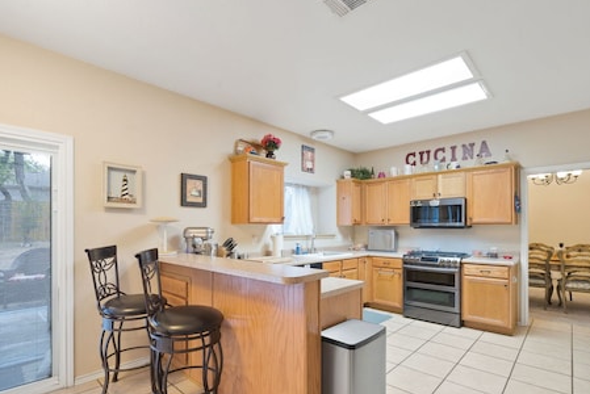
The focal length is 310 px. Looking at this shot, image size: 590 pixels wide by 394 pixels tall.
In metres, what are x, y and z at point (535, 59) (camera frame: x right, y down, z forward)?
(2.06, -1.15, 2.79)

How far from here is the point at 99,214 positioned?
276 cm

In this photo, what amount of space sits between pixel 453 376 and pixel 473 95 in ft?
9.41

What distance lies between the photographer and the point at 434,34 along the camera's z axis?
245 centimetres

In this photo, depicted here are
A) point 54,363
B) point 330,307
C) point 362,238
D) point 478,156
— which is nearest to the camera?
point 330,307

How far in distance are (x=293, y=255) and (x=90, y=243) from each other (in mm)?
2706

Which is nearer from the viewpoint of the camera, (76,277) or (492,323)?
(76,277)

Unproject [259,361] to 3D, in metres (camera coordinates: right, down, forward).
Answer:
(-0.23, 1.09, 1.93)

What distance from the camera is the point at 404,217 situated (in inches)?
201

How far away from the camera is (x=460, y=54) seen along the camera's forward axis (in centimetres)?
269

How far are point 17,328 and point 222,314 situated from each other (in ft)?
5.64

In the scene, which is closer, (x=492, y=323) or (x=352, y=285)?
(x=352, y=285)

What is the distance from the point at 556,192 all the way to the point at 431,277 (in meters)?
3.93

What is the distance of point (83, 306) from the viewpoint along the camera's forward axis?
2.59 metres

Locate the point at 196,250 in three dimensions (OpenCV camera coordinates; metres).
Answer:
(-1.05, 0.59, 3.26)

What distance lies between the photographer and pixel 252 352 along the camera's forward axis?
1984 millimetres

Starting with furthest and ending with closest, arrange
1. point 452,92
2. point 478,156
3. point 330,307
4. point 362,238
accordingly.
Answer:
point 362,238, point 478,156, point 452,92, point 330,307

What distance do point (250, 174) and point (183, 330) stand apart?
225 centimetres

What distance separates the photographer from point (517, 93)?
136 inches

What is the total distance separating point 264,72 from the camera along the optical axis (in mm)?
3019

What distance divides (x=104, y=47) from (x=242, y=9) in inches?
49.4

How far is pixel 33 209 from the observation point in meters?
2.54

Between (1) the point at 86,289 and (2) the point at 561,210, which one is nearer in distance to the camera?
(1) the point at 86,289
